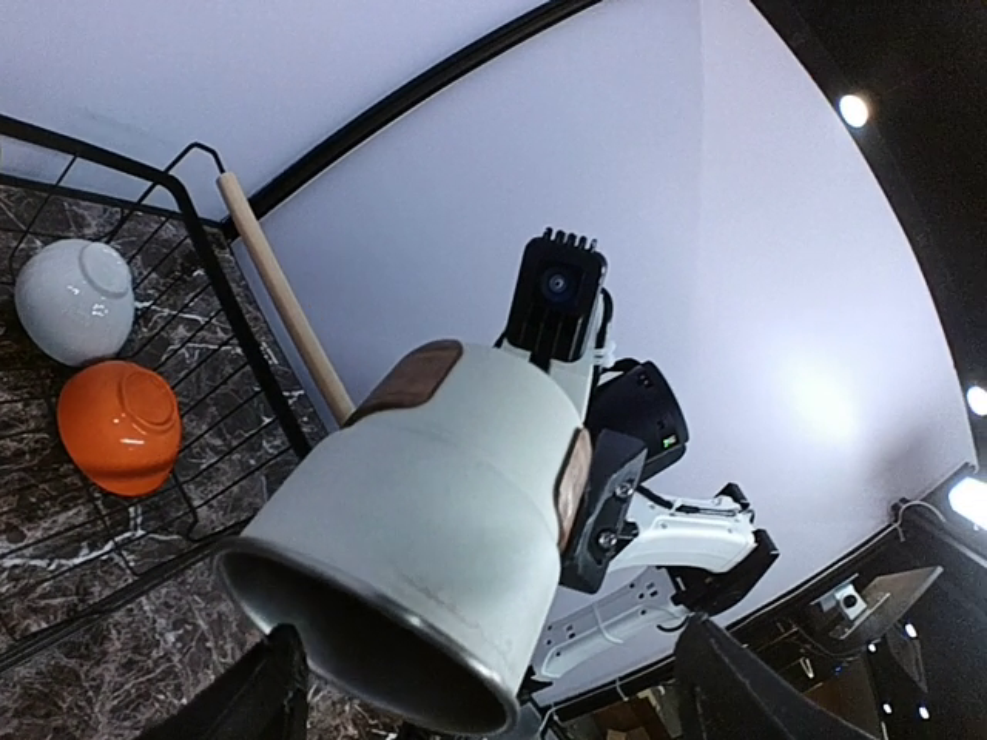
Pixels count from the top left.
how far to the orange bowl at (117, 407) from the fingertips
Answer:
I'd put it at 35.6 centimetres.
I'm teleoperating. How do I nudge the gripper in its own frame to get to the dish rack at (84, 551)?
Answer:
It's 29.8 centimetres left, 15.8 centimetres down and 15.7 centimetres forward.
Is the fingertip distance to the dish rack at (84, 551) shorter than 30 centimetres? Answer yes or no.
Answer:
No.
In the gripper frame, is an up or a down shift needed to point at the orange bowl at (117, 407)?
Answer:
The gripper should go down.
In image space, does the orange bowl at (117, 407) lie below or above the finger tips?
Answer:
In the image, the orange bowl at (117, 407) is above the finger tips.
